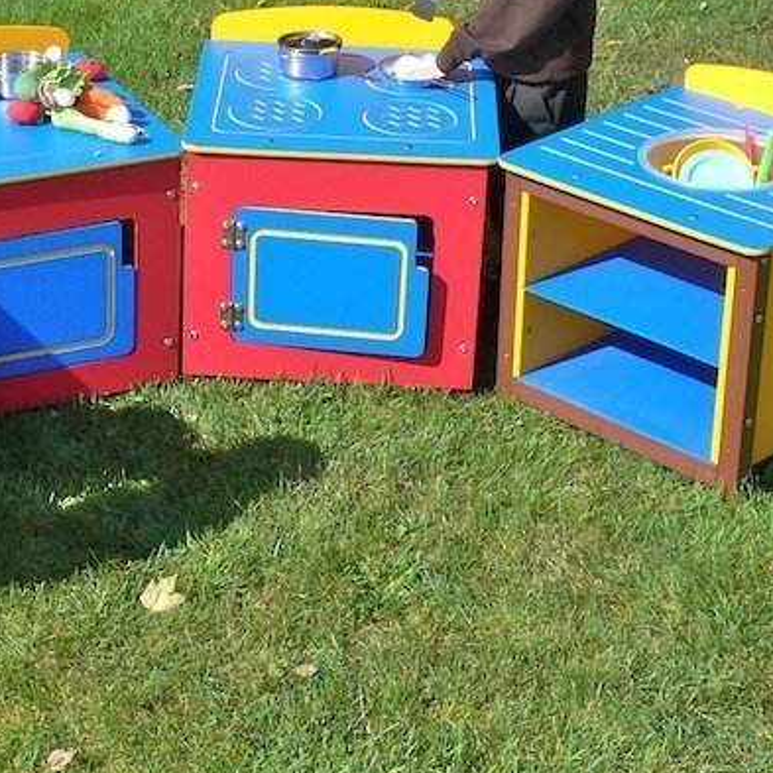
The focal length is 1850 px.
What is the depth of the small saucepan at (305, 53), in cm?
504.7
